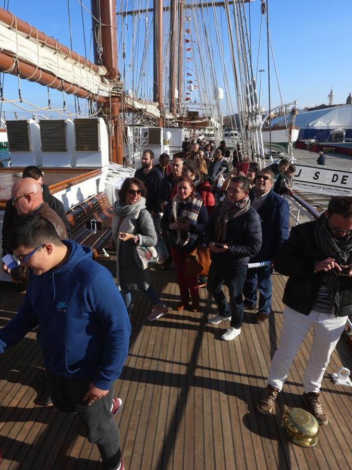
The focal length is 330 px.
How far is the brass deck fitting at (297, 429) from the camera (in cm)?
220.5
